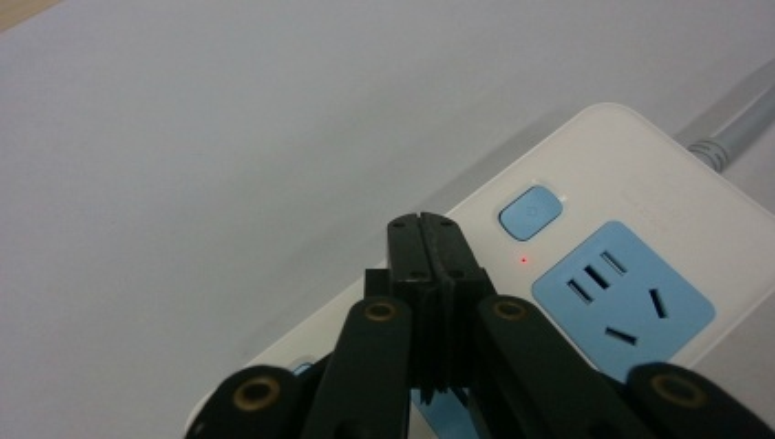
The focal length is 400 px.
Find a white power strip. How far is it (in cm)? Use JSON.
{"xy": [642, 183], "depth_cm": 12.0}
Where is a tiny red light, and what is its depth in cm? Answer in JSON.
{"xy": [523, 260], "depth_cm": 11.4}
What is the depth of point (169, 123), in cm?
18.5
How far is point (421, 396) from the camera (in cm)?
8.1
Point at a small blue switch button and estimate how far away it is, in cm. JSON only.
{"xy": [532, 214], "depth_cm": 11.9}
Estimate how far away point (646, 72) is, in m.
0.170
